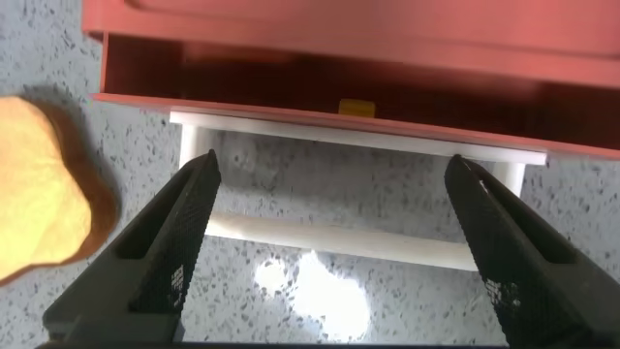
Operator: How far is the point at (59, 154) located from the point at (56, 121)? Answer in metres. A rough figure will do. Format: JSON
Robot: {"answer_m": 0.02}
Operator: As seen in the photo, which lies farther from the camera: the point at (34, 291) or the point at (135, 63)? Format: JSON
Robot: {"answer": "point at (34, 291)"}
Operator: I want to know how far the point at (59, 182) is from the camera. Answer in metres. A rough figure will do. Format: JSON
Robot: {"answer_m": 0.17}
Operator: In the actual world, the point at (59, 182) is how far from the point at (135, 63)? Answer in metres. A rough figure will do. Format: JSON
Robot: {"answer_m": 0.08}
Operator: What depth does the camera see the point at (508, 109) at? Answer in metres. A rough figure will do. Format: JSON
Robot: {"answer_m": 0.16}
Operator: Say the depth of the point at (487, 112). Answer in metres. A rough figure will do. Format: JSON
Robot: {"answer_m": 0.17}
